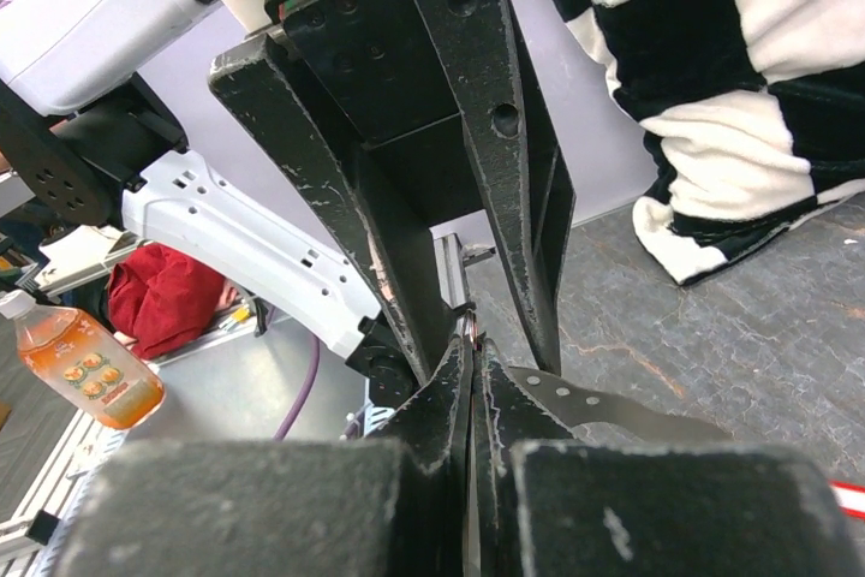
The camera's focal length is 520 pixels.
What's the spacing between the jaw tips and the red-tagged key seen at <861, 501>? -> Roughly 331 mm.
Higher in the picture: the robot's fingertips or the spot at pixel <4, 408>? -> The robot's fingertips.
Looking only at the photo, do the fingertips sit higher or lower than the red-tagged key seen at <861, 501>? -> Higher.
